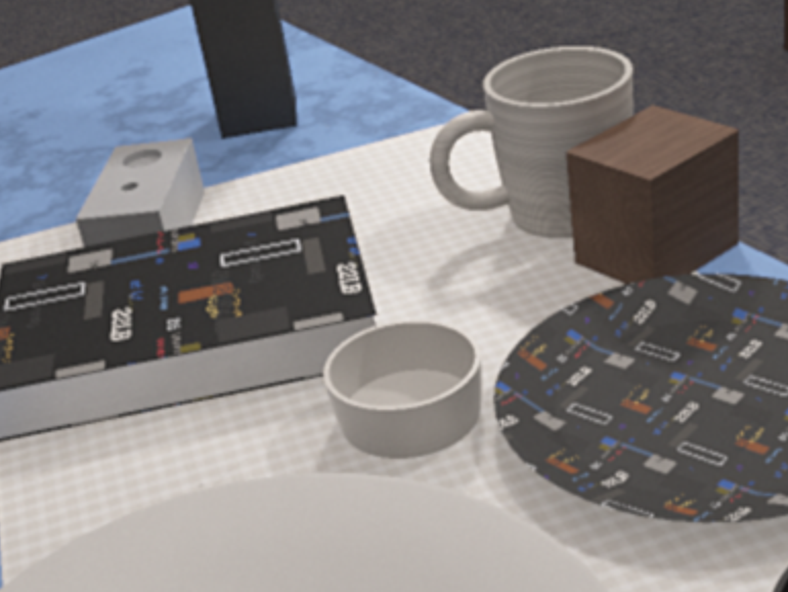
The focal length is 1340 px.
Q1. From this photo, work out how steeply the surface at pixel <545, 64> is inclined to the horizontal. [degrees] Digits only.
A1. 88

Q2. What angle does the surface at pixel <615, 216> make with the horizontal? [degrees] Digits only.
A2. 90

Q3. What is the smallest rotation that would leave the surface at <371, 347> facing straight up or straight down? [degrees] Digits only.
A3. 87

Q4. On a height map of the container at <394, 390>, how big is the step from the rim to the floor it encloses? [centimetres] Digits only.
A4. 2

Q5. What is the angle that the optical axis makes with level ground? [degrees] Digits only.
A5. 31

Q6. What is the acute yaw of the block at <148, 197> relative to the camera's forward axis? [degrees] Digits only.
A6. 9

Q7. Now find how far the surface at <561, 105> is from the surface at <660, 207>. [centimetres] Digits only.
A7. 7

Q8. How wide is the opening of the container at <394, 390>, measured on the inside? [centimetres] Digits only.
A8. 6

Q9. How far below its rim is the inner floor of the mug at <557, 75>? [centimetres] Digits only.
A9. 7

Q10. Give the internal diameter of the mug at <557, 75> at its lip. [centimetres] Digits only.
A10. 6

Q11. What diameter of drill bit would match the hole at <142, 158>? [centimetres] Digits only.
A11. 2

